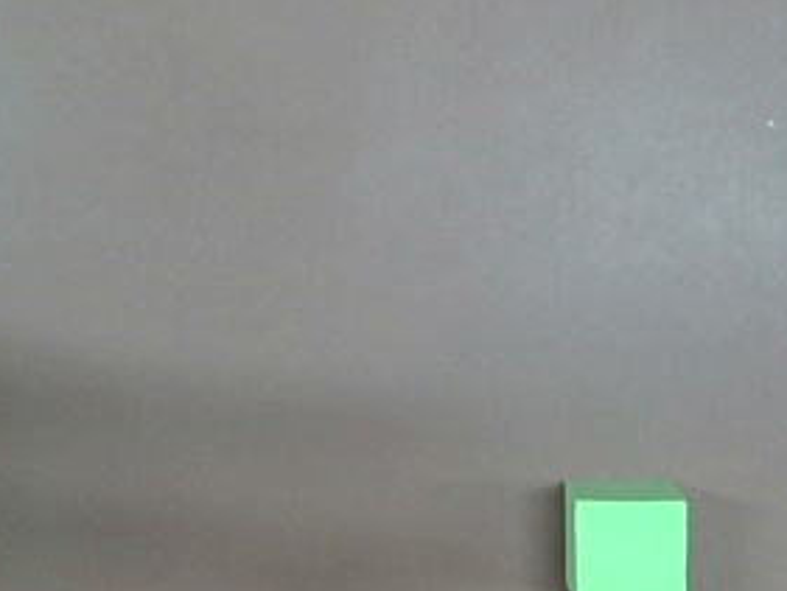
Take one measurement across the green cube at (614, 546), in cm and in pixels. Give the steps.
Real size ≈ 6.3 cm
Edge pixels: (567, 546), (687, 546)
Size in the image = 687 − 567 = 120 px
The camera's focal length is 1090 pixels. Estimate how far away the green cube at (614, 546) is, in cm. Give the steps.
Depth = focal length × real size ÷ size in the image = 1090 × 6.3 ÷ 120 = 57.2 cm
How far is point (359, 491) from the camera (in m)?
0.627
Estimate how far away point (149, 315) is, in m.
0.615
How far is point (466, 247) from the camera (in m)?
0.610
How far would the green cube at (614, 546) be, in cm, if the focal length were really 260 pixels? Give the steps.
Depth = focal length × real size ÷ size in the image = 260 × 6.3 ÷ 120 = 13.7 cm
